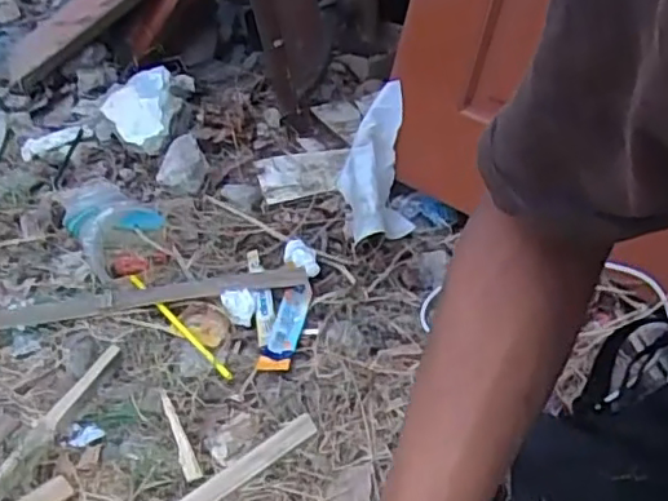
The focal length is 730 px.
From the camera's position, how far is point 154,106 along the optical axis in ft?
3.264

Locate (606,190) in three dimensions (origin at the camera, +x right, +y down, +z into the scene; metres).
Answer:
(0.108, -0.024, 0.292)

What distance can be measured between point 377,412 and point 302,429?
115 mm

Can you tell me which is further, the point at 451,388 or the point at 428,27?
the point at 428,27

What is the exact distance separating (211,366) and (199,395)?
0.036 metres

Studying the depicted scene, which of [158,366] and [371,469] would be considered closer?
[371,469]

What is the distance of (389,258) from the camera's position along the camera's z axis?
83.6cm

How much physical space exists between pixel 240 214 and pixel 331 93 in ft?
1.073

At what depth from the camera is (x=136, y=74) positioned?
1.016 metres

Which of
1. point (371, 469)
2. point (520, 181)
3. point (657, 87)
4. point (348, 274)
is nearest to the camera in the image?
point (657, 87)

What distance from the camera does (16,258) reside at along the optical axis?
83.5 cm

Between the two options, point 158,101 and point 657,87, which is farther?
point 158,101

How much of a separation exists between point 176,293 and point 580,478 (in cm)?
43.3

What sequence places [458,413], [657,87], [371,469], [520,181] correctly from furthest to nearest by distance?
[371,469] → [458,413] → [520,181] → [657,87]

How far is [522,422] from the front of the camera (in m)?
0.361

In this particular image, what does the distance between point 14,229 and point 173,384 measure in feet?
1.119

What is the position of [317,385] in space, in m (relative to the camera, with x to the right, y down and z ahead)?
(-0.016, 0.124, 0.666)

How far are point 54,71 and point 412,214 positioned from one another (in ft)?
2.005

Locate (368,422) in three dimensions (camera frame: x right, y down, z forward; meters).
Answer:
(0.030, 0.149, 0.629)

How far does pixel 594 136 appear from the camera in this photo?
278 millimetres

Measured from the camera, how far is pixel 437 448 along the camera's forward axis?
35.6 cm

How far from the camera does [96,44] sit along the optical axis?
1.098m

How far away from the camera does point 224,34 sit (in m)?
1.222
